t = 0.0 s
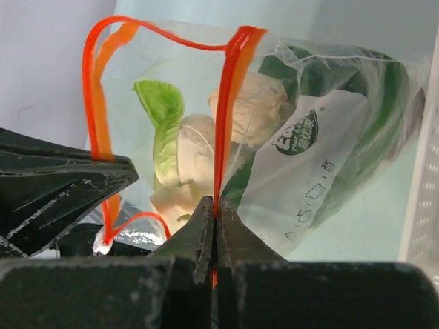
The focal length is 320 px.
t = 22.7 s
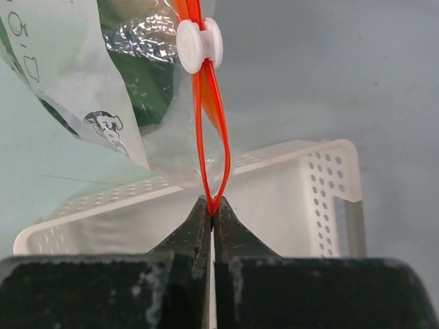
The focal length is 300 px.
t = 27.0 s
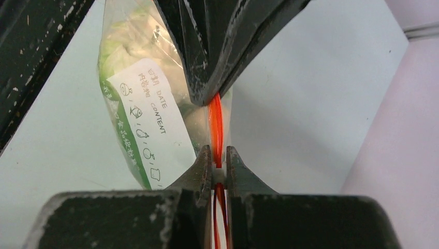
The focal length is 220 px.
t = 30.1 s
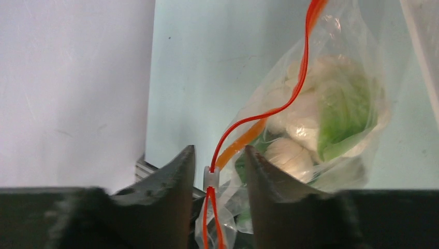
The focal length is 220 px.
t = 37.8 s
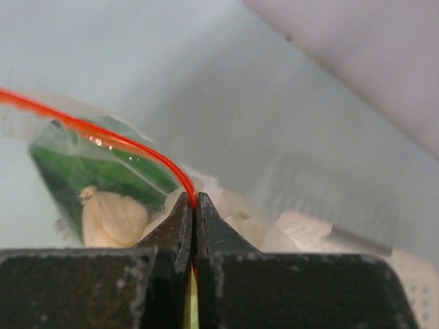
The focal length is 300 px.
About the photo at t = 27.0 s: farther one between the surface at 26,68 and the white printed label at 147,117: The surface at 26,68.
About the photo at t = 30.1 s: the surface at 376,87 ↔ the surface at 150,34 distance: 25.3 inches.
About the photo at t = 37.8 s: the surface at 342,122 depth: 20.4 inches.
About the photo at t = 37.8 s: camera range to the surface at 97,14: 17.9 inches.
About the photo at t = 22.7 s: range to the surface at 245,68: 12.7 inches.
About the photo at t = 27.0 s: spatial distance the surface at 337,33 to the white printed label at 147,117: 20.6 inches.
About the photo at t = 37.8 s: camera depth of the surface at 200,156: 16.6 inches.
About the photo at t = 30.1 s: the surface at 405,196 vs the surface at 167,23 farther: The surface at 167,23.
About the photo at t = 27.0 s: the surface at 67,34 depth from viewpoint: 11.5 inches.
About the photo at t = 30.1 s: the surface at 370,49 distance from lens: 11.8 inches.
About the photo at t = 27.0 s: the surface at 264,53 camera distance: 17.1 inches.
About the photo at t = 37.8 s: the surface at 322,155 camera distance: 19.0 inches.
